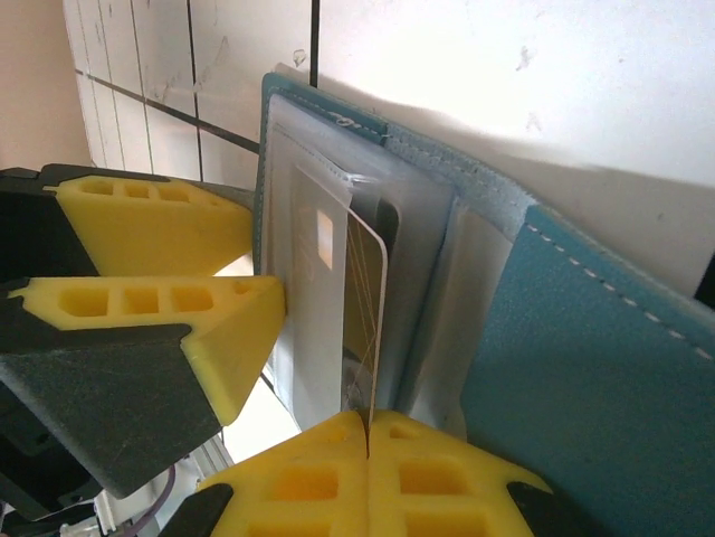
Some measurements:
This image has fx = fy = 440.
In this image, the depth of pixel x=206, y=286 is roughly 5 inches.
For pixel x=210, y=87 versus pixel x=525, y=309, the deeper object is pixel x=210, y=87.
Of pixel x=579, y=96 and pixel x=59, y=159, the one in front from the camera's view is pixel x=579, y=96.
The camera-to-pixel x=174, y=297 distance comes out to 4 inches.
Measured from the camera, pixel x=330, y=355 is 4 inches away.
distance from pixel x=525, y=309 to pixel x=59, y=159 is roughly 26 inches
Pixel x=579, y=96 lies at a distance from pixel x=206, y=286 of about 4 inches.
